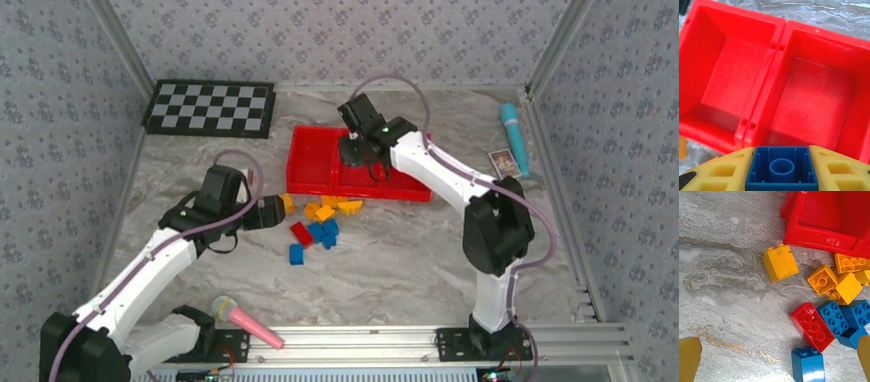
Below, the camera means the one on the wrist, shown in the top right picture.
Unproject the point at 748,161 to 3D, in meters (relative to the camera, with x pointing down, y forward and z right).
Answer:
(0.030, 0.072, -0.012)

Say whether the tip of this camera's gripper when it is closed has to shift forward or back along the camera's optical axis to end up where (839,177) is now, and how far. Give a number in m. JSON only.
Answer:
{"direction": "back", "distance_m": 0.036}

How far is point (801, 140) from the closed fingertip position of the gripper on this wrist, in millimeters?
138

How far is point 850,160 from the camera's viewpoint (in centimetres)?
7.0

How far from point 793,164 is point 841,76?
0.188 metres

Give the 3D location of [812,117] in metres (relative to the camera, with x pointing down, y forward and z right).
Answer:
(0.032, 0.226, 0.056)

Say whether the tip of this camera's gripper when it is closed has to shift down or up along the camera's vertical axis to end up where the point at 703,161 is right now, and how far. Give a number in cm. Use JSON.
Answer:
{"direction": "down", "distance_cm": 6.8}

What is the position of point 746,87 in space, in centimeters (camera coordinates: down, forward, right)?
(-1.2, 24.7, -4.5)

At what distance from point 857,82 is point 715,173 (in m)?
0.212

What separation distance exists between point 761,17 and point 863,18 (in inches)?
6.79

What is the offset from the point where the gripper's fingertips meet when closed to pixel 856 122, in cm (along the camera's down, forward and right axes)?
(-0.5, 8.2, 9.0)

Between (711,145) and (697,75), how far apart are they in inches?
3.95

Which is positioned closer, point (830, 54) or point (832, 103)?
point (830, 54)

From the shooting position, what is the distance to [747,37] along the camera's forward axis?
0.235 m

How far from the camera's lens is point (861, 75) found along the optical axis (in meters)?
0.208

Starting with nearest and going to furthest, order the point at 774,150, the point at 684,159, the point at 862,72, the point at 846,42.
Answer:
the point at 774,150 < the point at 846,42 < the point at 862,72 < the point at 684,159

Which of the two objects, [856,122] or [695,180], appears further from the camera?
[856,122]

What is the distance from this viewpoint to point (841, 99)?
22.4 centimetres

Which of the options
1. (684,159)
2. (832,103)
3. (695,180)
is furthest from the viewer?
(684,159)

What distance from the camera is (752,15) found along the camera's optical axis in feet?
0.586

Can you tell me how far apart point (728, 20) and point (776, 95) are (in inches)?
4.54

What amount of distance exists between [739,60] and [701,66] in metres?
0.057

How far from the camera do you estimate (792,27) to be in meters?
0.169

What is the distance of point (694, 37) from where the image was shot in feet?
0.646

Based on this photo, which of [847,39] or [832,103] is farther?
[832,103]

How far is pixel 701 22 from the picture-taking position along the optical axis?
7.79 inches

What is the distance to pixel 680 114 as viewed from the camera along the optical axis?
0.222m
